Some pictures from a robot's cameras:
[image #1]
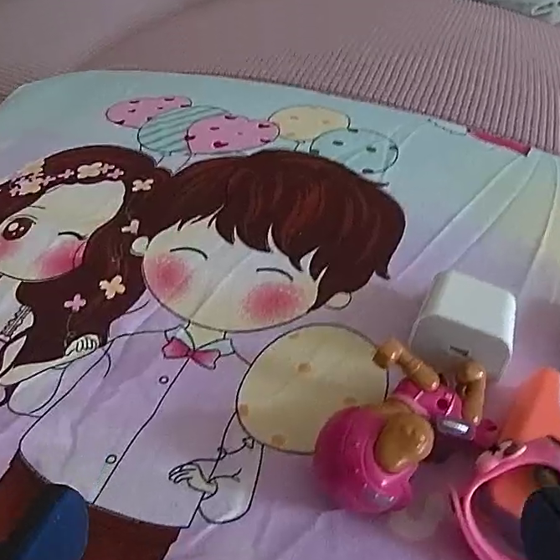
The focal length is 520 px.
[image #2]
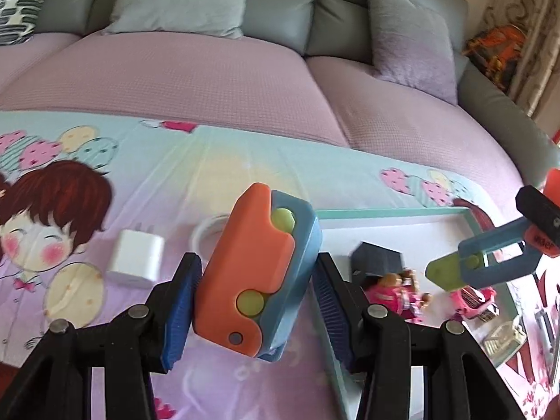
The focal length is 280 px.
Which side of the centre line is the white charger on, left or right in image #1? Right
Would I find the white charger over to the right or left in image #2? Left
